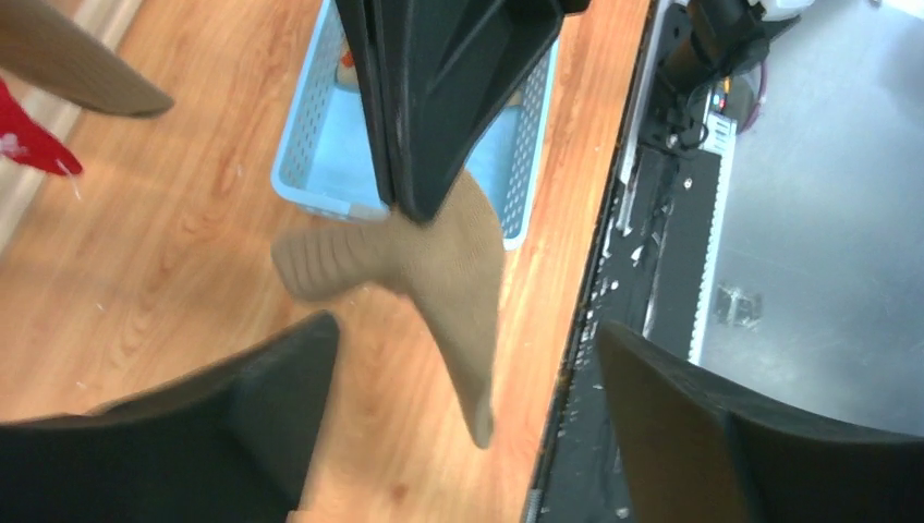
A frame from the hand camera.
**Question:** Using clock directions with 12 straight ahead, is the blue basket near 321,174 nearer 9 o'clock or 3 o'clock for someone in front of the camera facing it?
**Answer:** 3 o'clock.

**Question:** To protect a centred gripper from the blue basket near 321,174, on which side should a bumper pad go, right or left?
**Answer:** Left.

